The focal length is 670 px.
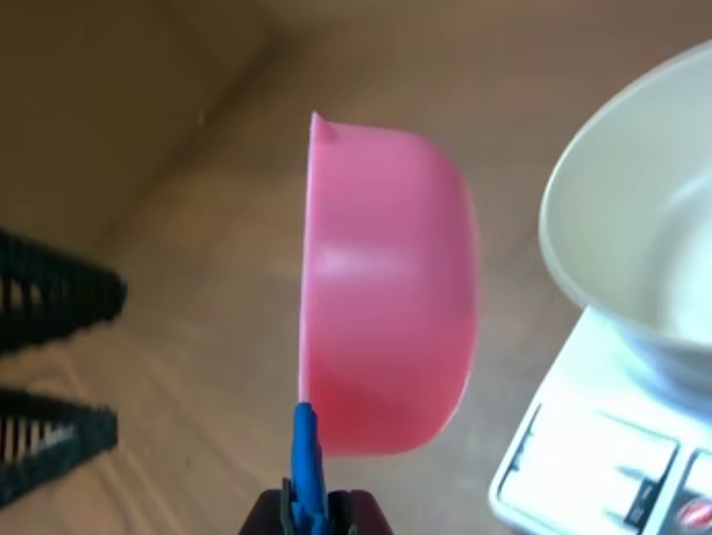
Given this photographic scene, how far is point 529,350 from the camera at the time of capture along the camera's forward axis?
39.1 centimetres

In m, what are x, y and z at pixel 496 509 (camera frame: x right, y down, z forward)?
(0.067, 0.116, 0.323)

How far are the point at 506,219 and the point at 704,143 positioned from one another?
15.6cm

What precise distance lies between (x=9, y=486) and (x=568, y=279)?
226mm

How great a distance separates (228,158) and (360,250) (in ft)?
2.37

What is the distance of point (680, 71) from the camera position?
1.043 feet

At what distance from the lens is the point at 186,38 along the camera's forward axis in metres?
0.91

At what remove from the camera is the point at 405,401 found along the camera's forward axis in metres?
0.11

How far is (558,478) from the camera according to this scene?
31.2cm

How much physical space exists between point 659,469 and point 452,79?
428 millimetres

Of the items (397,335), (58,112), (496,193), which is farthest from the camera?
(58,112)

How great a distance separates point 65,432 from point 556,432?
0.22 metres

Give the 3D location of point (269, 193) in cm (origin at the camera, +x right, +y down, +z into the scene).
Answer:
(-9.0, -7.6, 68.9)

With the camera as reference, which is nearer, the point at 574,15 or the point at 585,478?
the point at 585,478

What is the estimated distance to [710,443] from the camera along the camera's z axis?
0.924 ft

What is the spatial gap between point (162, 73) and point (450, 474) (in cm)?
71.7

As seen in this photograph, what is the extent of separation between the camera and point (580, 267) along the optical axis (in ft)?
0.98

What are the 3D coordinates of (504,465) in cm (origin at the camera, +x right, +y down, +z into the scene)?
(7.3, 9.8, 33.1)

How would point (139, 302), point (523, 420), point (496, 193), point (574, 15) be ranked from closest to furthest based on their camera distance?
point (523, 420), point (496, 193), point (574, 15), point (139, 302)

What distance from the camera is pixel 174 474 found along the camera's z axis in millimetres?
494

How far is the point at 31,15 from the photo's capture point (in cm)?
78.7

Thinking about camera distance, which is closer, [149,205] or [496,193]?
[496,193]

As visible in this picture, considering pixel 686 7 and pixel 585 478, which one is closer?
pixel 585 478
